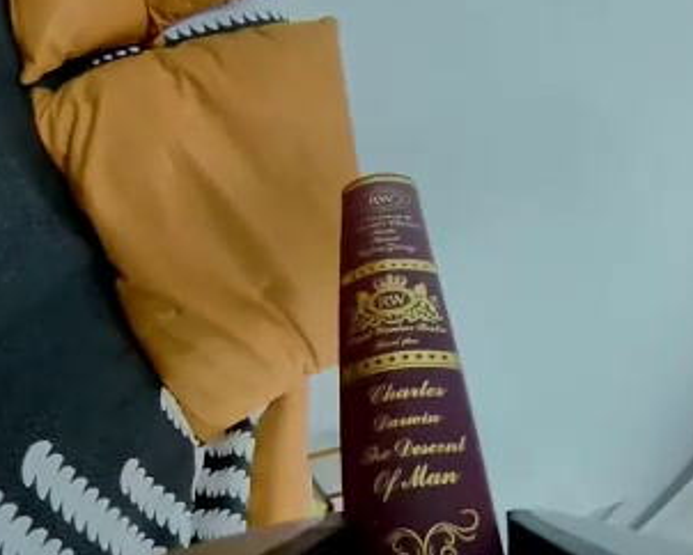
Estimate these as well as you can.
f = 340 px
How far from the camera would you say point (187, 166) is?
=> 0.411 metres
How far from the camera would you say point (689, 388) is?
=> 1.030 metres
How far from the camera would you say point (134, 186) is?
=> 0.389 metres
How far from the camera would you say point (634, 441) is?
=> 1.196 metres
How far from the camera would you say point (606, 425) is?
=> 1.103 metres
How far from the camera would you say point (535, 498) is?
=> 1.404 metres
